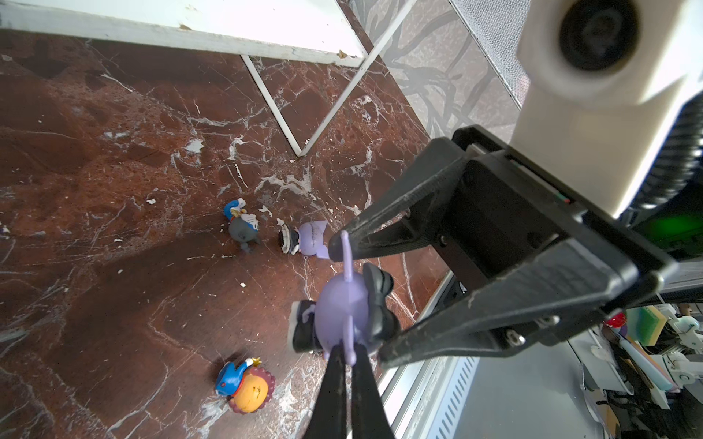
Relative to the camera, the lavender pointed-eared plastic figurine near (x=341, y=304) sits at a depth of 100 millimeters.
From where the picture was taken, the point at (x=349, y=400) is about 120 millimeters away.
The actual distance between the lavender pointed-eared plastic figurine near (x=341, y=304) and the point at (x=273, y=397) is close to 197 millimeters.
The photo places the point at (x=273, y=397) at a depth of 234 millimeters.
